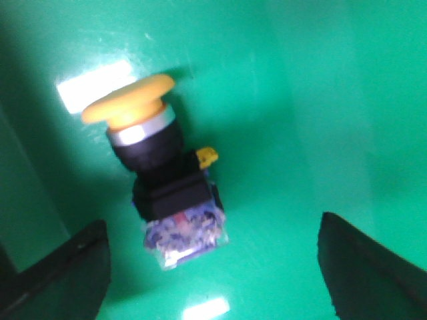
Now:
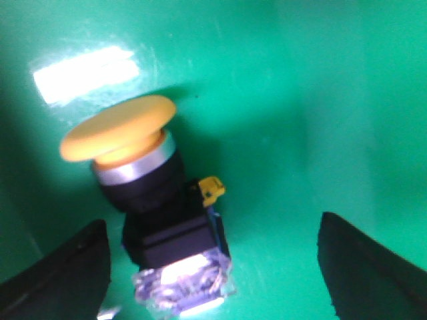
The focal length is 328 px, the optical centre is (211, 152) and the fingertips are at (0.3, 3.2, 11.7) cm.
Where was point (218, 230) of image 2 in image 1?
[212, 190]
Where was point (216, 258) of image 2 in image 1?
[211, 211]
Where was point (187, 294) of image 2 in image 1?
[187, 244]
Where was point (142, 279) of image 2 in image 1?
[149, 229]
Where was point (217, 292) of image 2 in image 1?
[214, 243]
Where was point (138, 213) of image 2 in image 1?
[145, 170]
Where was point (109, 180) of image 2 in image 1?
[121, 141]
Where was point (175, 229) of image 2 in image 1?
[176, 184]
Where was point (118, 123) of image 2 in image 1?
[128, 92]
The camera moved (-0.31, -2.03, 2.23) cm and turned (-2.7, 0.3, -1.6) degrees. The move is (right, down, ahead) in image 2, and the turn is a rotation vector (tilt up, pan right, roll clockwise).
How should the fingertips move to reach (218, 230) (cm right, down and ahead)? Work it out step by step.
In image 1: (212, 190)
Lens distortion: small
Without the rotation = (212, 190) rotated by (2.7, -0.3, 1.6) degrees = (209, 174)
Shift in y = 174 - 230 = -56 px
Pixels from centre = 174 - 152 = 22 px
Depth = (focal length * move down - pixels from centre * move ahead) / shift = (328 * (-2.03) - 22 * 2.23) / (-56) = (-665.84 - 49.06) / (-56) = -714.9 / (-56) = 12.8 cm
Right of the camera = (x - centre x) * depth / focal length = (218 - 211) * 12.8 / 328 = 0.3 cm
Down from the camera = (y - centre y) * depth / focal length = (230 - 152) * 12.8 / 328 = 3.0 cm
From the fingertips = (right, down, depth) - fingertips = (0.3, 3.0, 12.8) - (0.3, 3.2, 11.7) = (0.0, -0.2, 1.1) cm
If I closed now, would that point be between the fingertips? maybe
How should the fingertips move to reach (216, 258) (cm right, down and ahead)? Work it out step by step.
In image 1: (211, 211)
Lens distortion: small
Without the rotation = (211, 211) rotated by (2.7, -0.3, 1.6) degrees = (208, 195)
Shift in y = 195 - 258 = -63 px
Pixels from centre = 195 - 152 = 43 px
Depth = (focal length * move down - pixels from centre * move ahead) / shift = (328 * (-2.03) - 43 * 2.23) / (-63) = (-665.84 - 95.89) / (-63) = -761.73 / (-63) = 12.1 cm
Right of the camera = (x - centre x) * depth / focal length = (216 - 211) * 12.1 / 328 = 0.2 cm
Down from the camera = (y - centre y) * depth / focal length = (258 - 152) * 12.1 / 328 = 3.9 cm
From the fingertips = (right, down, depth) - fingertips = (0.2, 3.9, 12.1) - (0.3, 3.2, 11.7) = (-0.1, 0.7, 0.4) cm
If I closed now, would that point be between the fingertips? yes
